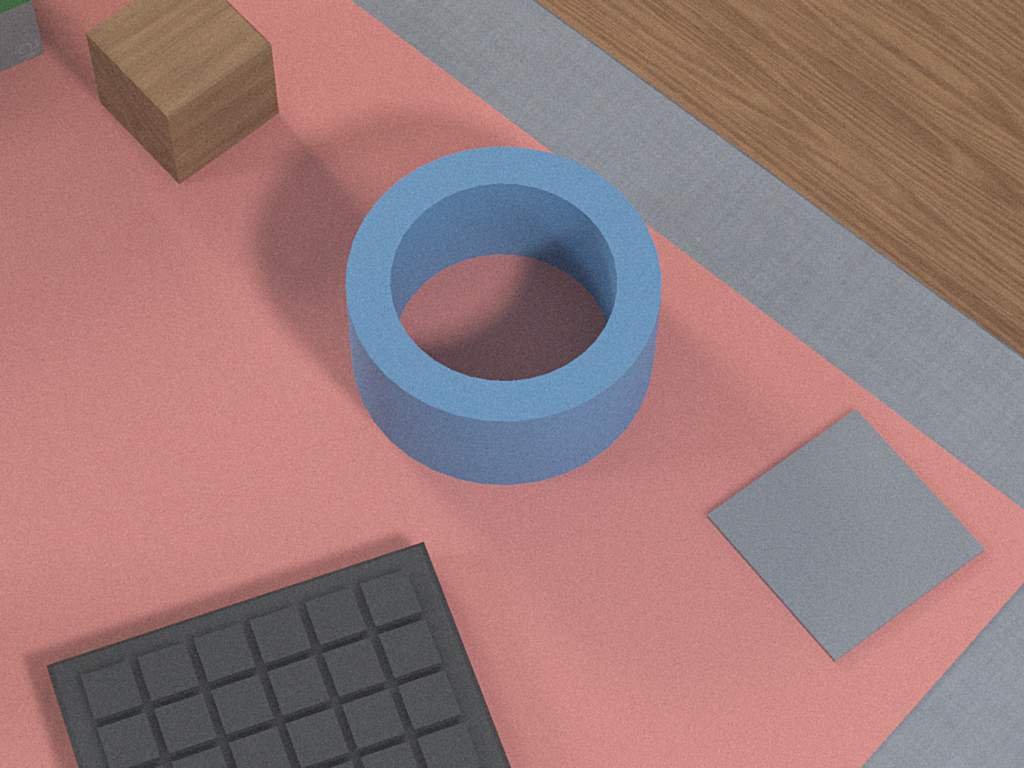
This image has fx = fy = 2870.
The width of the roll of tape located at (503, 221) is 103 mm.
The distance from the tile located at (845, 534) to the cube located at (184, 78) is 277 mm.
